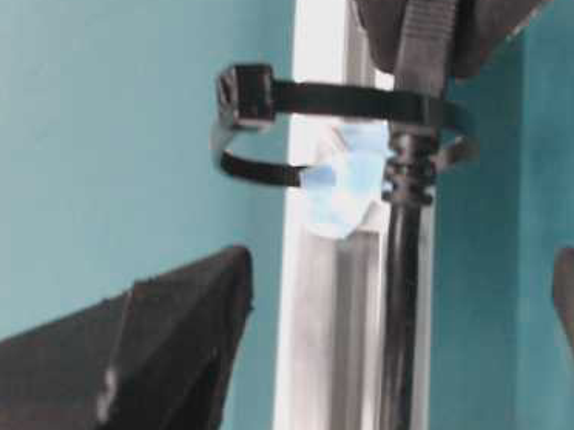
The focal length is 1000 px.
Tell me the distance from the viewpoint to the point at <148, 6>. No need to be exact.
about 23 cm

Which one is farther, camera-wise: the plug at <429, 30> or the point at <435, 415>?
the point at <435, 415>

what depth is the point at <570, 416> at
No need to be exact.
about 21 cm

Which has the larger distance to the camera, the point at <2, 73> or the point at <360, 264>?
the point at <2, 73>

